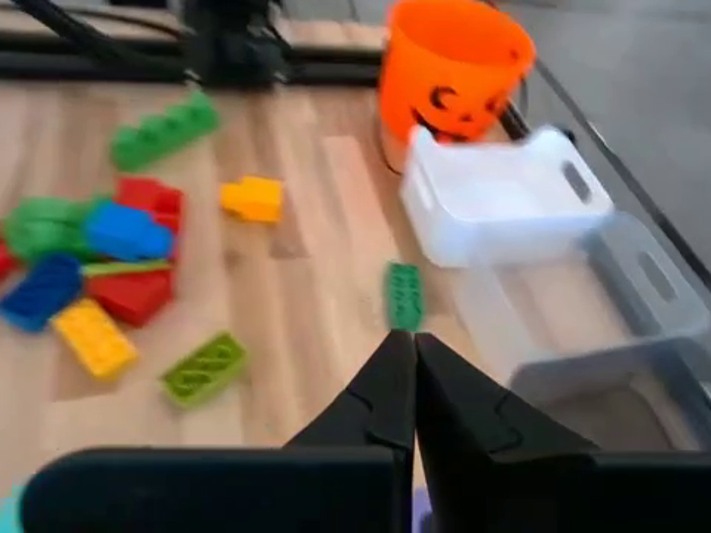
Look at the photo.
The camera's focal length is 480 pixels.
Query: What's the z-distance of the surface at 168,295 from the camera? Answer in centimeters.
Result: I'd say 41.6 cm.
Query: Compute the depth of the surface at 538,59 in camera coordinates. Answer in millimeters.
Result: Maybe 2709 mm.
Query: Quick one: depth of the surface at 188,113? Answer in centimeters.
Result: Maybe 53.4 cm.
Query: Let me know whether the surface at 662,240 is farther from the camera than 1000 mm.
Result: yes
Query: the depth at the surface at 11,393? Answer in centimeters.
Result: That's 35.7 cm.
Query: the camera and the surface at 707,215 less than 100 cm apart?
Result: no
